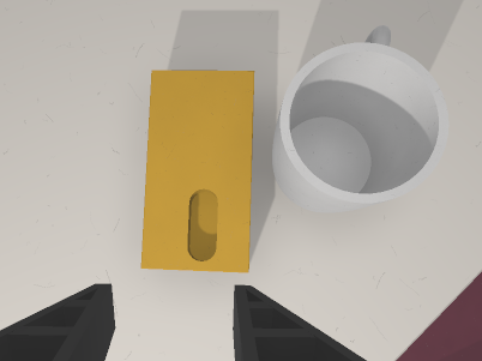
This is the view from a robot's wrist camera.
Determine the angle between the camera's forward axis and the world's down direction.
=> ~10 degrees
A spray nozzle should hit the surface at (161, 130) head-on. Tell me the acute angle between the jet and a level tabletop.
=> ~90 degrees
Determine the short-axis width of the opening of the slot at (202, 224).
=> ~2 cm
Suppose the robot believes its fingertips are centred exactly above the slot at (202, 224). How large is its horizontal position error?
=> ~3 cm
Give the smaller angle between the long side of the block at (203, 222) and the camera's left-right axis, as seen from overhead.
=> ~88 degrees
